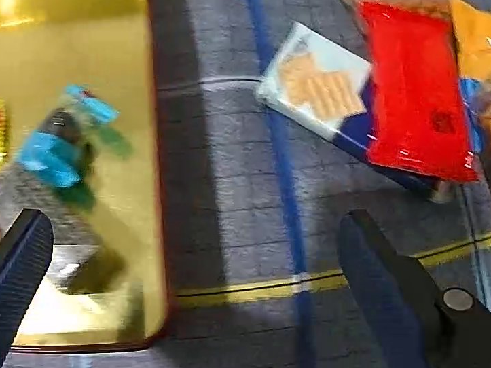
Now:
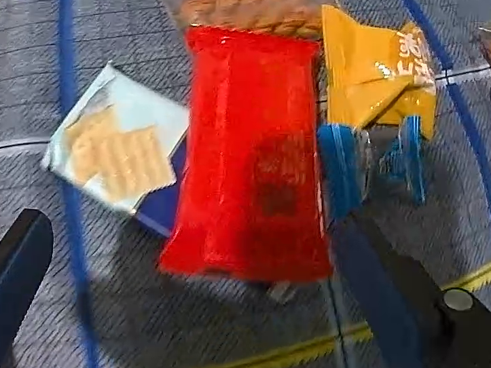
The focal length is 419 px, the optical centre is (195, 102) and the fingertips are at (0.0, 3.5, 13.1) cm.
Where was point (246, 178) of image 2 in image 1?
[421, 106]
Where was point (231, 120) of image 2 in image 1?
[405, 66]
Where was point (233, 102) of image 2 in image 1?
[405, 54]
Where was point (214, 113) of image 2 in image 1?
[393, 61]
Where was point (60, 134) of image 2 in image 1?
[274, 70]
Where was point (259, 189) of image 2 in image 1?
[431, 114]
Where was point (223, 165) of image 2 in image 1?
[405, 96]
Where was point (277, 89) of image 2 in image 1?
[432, 48]
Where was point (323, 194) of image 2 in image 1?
[468, 123]
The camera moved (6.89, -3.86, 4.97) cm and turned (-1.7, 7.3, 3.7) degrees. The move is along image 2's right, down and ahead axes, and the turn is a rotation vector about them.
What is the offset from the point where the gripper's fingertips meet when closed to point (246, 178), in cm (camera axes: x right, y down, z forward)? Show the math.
In image 1: (421, 106)
Lens distortion: too large to triangulate
Depth by eye ≈ 15.0 cm
Right of the camera = (x - centre x) × depth / focal length = (246 - 195) × 15.0 / 419 = 1.8 cm
Down from the camera = (y - centre y) × depth / focal length = (178 - 102) × 15.0 / 419 = 2.7 cm
From the fingertips = (right, down, depth) - fingertips = (1.8, 2.7, 15.0) - (0.0, 3.5, 13.1) = (1.8, -0.8, 1.9) cm
Between the fingers? no
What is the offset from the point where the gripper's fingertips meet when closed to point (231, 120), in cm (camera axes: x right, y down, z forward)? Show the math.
In image 1: (405, 66)
Lens distortion: too large to triangulate
Depth by eye ≈ 16.3 cm
Right of the camera = (x - centre x) × depth / focal length = (231 - 195) × 16.3 / 419 = 1.4 cm
Down from the camera = (y - centre y) × depth / focal length = (120 - 102) × 16.3 / 419 = 0.7 cm
From the fingertips = (right, down, depth) - fingertips = (1.4, 0.7, 16.3) - (0.0, 3.5, 13.1) = (1.4, -2.8, 3.2) cm
Between the fingers? no
